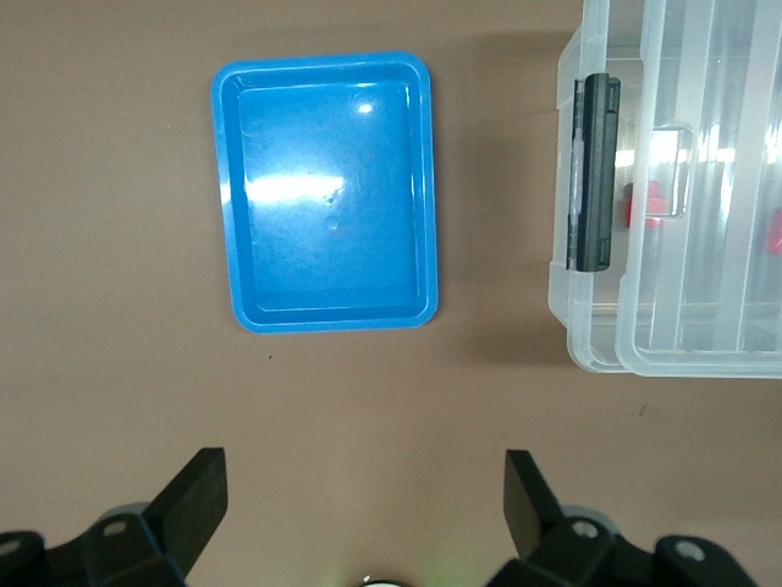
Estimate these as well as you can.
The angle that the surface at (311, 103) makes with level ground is 0 deg.
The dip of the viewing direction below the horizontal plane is 81 deg.
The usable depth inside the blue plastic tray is 28mm.
